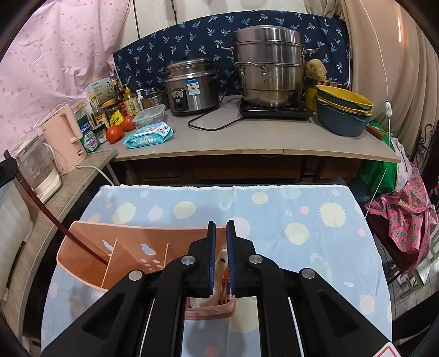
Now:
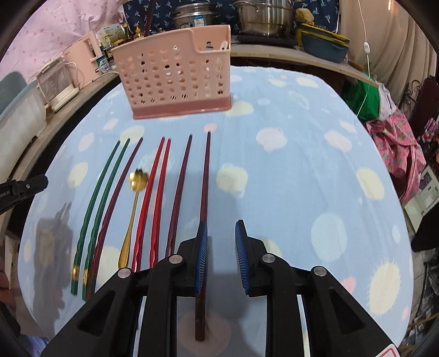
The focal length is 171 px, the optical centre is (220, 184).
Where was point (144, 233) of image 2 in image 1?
out of view
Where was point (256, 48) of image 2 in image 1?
[264, 131]
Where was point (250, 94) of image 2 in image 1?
hidden
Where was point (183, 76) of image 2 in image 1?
hidden
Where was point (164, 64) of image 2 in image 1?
hidden
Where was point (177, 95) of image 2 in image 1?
hidden
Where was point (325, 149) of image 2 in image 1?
out of view
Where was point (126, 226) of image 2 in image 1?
out of view
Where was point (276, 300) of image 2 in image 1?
on the gripper
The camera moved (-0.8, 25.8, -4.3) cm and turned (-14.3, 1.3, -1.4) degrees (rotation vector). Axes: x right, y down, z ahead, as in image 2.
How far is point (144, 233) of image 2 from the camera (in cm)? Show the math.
Same point in image 1: out of view, so can't triangulate
Depth by eye: about 15.5 cm
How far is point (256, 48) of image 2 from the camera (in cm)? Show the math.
Same point in image 1: (264, 131)
Lens distortion: too large to triangulate
Depth by eye: about 51.3 cm
